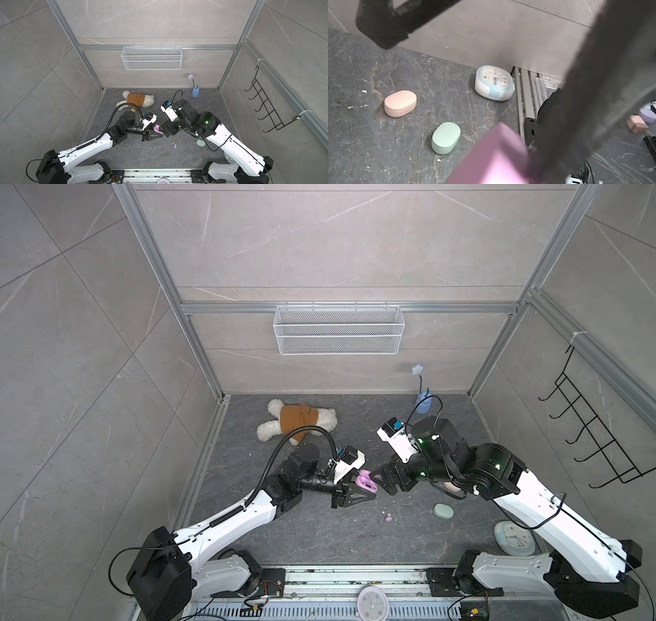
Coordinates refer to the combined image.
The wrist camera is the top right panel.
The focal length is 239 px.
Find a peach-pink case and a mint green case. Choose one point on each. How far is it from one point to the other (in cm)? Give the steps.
Peach-pink case: at (400, 103), depth ≈ 44.5 cm
Mint green case: at (445, 137), depth ≈ 42.0 cm
Difference in the image plane ≈ 10.7 cm
Depth difference = 44.5 − 42.0 = 2.5 cm
Straight-line distance = √(difference in the image plane² + depth difference²) = √(10.7² + 2.5²) = 11.0 cm
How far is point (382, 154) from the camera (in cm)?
38.6
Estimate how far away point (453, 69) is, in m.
0.62
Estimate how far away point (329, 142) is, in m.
0.37
